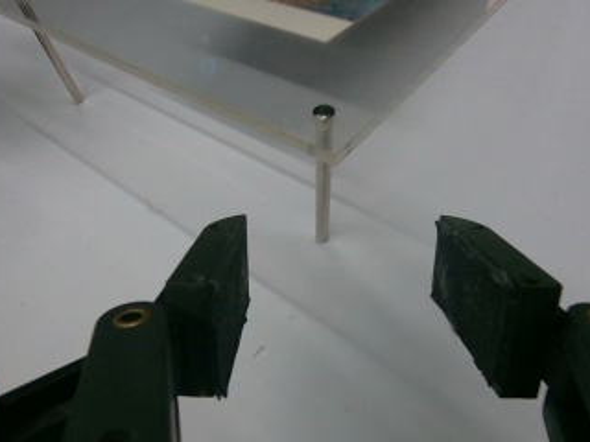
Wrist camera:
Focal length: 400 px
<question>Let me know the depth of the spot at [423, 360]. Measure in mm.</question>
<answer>153 mm</answer>
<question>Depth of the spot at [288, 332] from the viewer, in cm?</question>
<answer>16.9 cm</answer>
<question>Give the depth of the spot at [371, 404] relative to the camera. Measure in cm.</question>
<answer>14.8 cm</answer>
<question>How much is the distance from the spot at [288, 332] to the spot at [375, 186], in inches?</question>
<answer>3.3 in</answer>
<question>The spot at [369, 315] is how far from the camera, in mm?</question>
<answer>166 mm</answer>
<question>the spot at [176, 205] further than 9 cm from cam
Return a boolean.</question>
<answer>true</answer>
